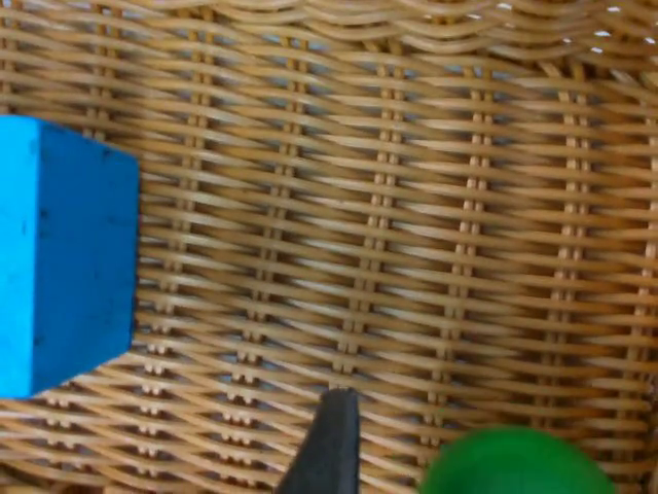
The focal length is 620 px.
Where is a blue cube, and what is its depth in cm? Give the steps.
Pixel: (69, 187)
Opposite edges: (69, 131), (69, 379)
Span in pixels = 379 - 131 = 248 px
True span: about 4.9 cm
Distance = focal length * true span / span in pixels = 620 * 4.9 / 248 = 12.2 cm
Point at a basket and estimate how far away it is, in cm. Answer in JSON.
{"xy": [401, 192], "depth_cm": 15.6}
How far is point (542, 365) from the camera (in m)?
0.156
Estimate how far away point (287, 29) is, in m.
0.154
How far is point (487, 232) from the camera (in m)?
0.157
